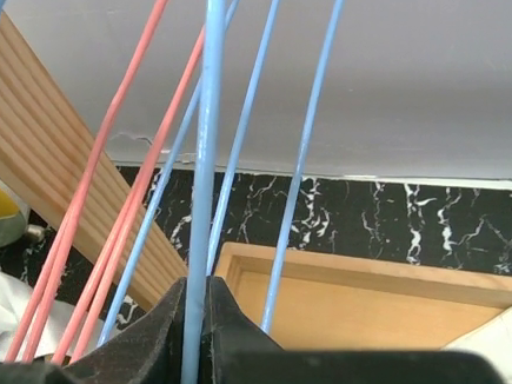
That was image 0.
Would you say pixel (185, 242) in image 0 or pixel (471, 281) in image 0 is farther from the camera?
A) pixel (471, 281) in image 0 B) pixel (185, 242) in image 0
B)
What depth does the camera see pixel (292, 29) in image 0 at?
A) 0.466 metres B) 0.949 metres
A)
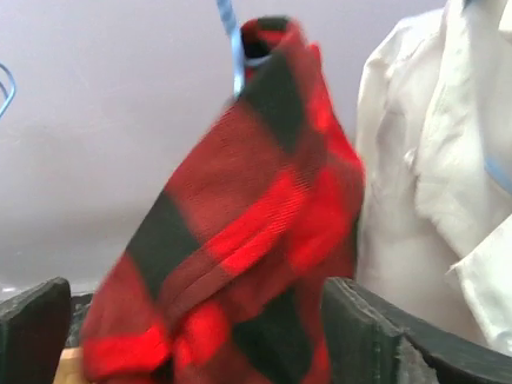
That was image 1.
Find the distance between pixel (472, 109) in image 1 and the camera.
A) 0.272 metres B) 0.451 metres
A)
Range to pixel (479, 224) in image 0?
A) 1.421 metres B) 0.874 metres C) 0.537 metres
C)
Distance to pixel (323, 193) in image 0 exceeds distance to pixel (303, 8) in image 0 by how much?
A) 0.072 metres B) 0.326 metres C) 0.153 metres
C)
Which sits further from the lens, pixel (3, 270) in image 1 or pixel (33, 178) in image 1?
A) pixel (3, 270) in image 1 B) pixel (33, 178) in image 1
A)
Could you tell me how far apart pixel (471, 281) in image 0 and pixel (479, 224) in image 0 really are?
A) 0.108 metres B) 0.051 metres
A)
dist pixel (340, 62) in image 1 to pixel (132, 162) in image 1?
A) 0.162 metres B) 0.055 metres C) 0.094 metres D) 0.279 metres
D)
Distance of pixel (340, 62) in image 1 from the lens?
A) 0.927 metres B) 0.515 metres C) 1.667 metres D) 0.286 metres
B)
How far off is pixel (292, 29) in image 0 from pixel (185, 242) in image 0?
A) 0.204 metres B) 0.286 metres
B)
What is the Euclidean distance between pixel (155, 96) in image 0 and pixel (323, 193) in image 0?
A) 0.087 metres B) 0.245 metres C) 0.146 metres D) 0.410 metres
B)
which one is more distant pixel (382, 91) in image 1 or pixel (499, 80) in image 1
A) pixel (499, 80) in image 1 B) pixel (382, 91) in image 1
B)
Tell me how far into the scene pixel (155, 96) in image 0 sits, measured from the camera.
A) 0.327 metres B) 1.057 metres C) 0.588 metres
C)
